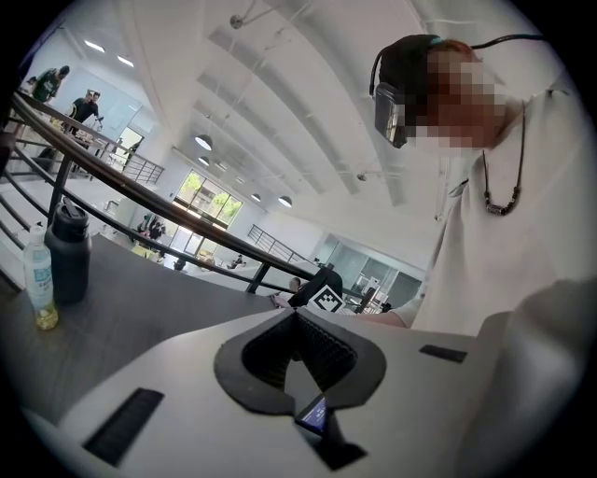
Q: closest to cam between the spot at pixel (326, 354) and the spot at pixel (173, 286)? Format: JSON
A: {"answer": "spot at pixel (326, 354)"}
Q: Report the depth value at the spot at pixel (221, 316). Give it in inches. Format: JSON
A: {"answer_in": 18.8}
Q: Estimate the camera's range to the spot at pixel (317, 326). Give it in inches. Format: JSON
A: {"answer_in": 3.0}
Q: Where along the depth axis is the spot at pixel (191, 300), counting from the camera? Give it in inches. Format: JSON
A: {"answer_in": 17.3}
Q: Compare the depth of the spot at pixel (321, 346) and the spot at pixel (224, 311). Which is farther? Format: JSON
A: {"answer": "spot at pixel (224, 311)"}
